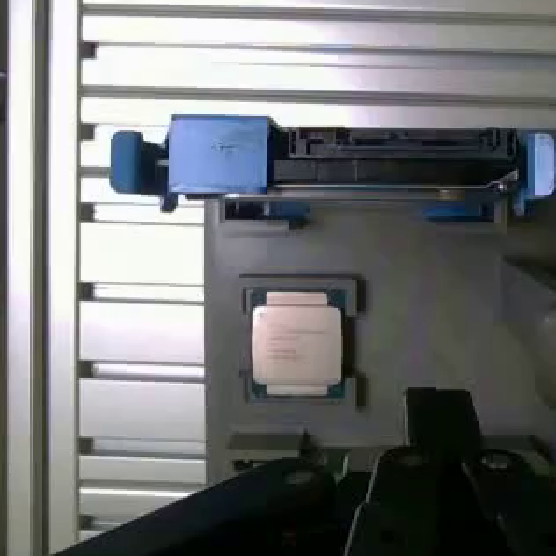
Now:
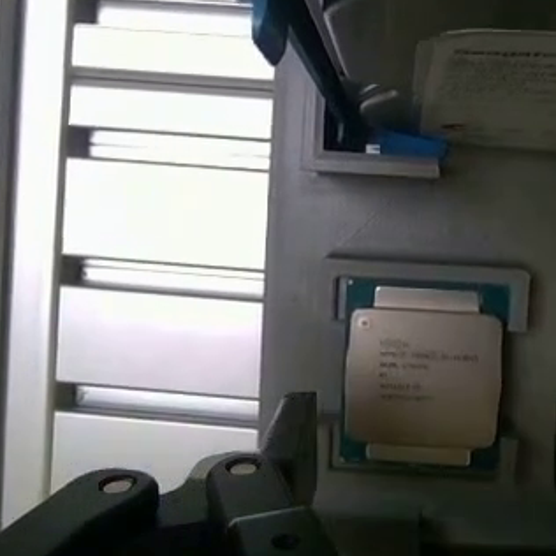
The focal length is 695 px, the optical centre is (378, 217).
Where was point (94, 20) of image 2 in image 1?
[93, 138]
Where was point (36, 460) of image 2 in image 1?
[69, 409]
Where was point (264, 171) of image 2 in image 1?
[202, 226]
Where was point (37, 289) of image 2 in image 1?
[66, 304]
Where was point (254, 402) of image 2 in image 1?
[203, 366]
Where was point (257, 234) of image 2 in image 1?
[200, 264]
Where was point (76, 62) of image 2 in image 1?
[83, 164]
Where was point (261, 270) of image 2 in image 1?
[202, 285]
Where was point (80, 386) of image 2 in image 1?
[95, 363]
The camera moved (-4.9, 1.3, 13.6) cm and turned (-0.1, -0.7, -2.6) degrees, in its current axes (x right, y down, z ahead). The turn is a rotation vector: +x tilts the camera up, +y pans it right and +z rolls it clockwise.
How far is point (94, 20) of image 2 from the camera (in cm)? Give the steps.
In image 1: (93, 138)
Lens distortion: small
With the camera's turn undone = (93, 138) rotated by (0.1, 0.7, 2.6) degrees = (107, 125)
Parallax in y = 125 - 20 = 105 px
Pixels from centre = 125 - 217 = -92 px
Depth = (focal length * move down - pixels from centre * move ahead) / parallax = (695 * 1.3 - (-92) * 13.6) / 105 = (903.5 - (-1251.2)) / 105 = 2154.7 / 105 = 20.5 cm
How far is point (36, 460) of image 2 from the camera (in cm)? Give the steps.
In image 1: (69, 409)
Lens distortion: small
With the camera's turn undone = (69, 409) rotated by (0.1, 0.7, 2.6) degrees = (71, 393)
Parallax in y = 393 - 460 = -67 px
Pixels from centre = 393 - 217 = 176 px
Depth = (focal length * move down - pixels from centre * move ahead) / parallax = (695 * 1.3 - 176 * 13.6) / (-67) = (903.5 - 2393.6) / (-67) = -1490.1 / (-67) = 22.2 cm
